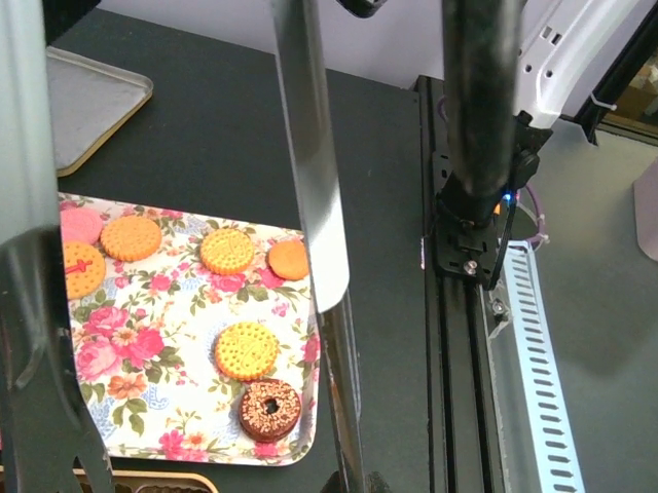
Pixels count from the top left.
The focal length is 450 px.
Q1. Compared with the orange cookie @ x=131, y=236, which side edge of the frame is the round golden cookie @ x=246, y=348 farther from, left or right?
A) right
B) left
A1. B

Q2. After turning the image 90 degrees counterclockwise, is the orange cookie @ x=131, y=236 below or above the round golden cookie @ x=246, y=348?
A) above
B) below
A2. B

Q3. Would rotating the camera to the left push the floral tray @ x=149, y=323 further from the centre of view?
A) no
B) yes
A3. A

